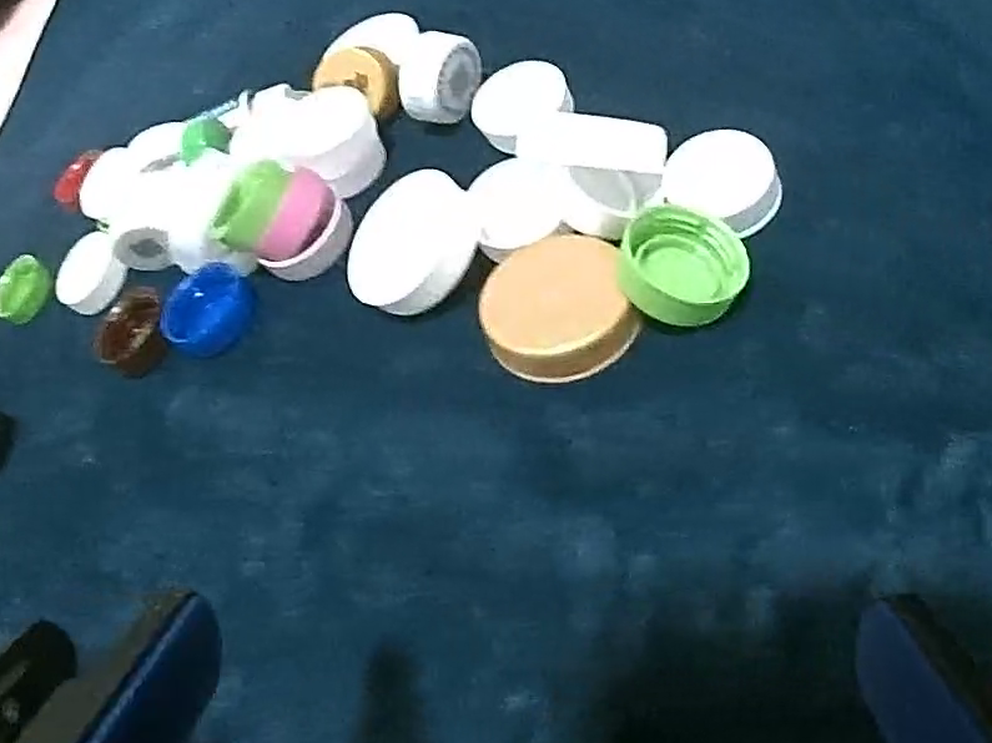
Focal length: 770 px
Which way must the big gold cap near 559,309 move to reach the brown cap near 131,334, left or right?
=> left
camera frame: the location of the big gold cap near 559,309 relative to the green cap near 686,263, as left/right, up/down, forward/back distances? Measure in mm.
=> left by 28 mm, then down by 10 mm, then forward by 4 mm
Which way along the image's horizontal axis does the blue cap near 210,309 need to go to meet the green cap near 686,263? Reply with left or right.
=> right
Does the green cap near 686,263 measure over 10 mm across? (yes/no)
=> yes
